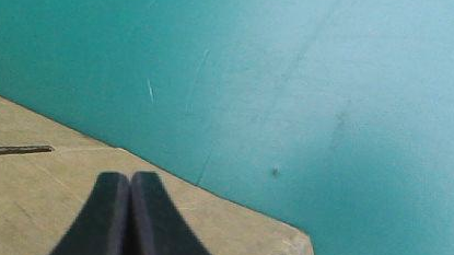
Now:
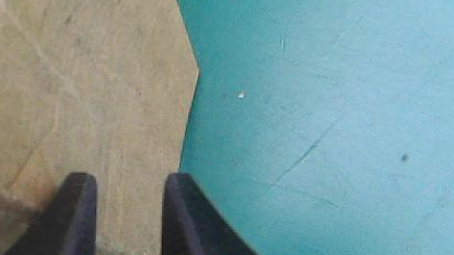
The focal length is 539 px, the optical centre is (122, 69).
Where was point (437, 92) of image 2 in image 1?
[292, 103]
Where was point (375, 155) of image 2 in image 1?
[257, 175]
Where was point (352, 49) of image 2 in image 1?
[214, 81]
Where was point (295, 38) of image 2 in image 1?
[166, 83]
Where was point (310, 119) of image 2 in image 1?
[196, 156]
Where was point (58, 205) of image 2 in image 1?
on the gripper
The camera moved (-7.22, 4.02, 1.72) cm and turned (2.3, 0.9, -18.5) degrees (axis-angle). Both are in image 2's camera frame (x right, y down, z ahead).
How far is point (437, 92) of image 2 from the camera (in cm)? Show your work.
Match in image 1: (292, 103)
Lens distortion: small
Without the rotation = (292, 103) rotated by (-2.3, -0.9, 18.5) degrees = (261, 175)
Disparity in x = 261 − 437 = -176 px
Pixels from centre = 261 − 122 = 139 px
Depth = (focal length × move right − pixels from centre × move ahead) ÷ disparity = (539 × (-7.22) − 139 × 1.72) ÷ (-176) = (-3891.58 − 239.08) ÷ (-176) = -4130.66 ÷ (-176) = 23.5 cm
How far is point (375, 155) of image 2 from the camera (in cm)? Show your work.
Match in image 1: (257, 175)
Lens distortion: small
Without the rotation = (257, 175) rotated by (-2.3, -0.9, 18.5) degrees = (205, 233)
Disparity in x = 205 − 375 = -170 px
Pixels from centre = 205 − 122 = 83 px
Depth = (focal length × move right − pixels from centre × move ahead) ÷ disparity = (539 × (-7.22) − 83 × 1.72) ÷ (-170) = (-3891.58 − 142.76) ÷ (-170) = -4034.34 ÷ (-170) = 23.7 cm
